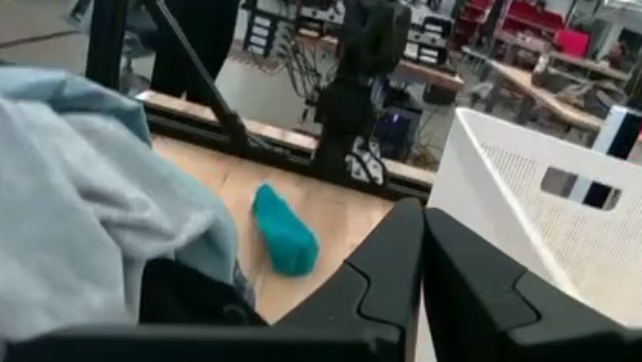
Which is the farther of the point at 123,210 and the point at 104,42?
the point at 104,42

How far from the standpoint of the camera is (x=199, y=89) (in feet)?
2.418

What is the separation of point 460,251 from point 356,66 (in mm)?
613

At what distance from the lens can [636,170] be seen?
44.0 centimetres

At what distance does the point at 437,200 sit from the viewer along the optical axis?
1.332ft

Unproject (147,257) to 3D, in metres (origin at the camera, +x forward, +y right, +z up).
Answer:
(0.259, -0.086, -0.038)

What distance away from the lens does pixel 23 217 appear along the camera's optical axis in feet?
0.734

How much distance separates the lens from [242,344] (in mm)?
35

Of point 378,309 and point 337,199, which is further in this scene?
point 337,199

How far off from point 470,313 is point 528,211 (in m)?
0.419

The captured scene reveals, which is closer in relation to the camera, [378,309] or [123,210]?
[378,309]

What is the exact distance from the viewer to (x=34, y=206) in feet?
0.744

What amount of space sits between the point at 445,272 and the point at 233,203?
572mm

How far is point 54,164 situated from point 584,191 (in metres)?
0.428

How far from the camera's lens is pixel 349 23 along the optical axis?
0.579 meters

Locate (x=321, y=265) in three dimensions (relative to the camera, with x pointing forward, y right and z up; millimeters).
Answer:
(562, 3, -93)

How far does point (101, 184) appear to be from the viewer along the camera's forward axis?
9.92 inches
